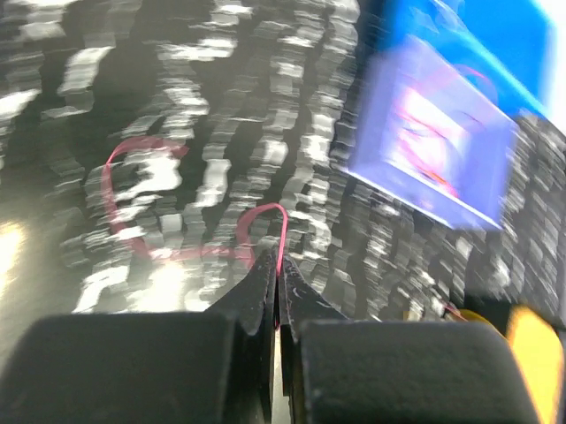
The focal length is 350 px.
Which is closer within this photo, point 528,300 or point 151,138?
point 151,138

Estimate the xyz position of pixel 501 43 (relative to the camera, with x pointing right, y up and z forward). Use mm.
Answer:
(349, 276, 547)

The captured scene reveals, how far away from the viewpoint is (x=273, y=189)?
0.385 meters

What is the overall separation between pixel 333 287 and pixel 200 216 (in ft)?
0.612

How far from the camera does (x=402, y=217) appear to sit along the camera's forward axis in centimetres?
48.6

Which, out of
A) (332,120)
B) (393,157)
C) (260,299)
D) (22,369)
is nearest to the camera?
(22,369)

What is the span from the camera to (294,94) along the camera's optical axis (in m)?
0.402

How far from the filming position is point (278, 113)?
1.283 ft

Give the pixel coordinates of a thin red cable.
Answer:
[263, 210]

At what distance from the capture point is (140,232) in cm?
31.5

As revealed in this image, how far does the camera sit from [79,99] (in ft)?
0.962

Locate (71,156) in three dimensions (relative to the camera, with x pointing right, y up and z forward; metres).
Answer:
(-0.180, 0.050, 0.289)

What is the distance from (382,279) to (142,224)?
31.1 cm

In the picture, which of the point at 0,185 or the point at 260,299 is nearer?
the point at 260,299

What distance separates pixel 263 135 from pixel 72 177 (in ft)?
0.623

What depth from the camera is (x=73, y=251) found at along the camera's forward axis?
11.37 inches

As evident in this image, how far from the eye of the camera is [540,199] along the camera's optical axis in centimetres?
68.7

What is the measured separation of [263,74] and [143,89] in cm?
13.2
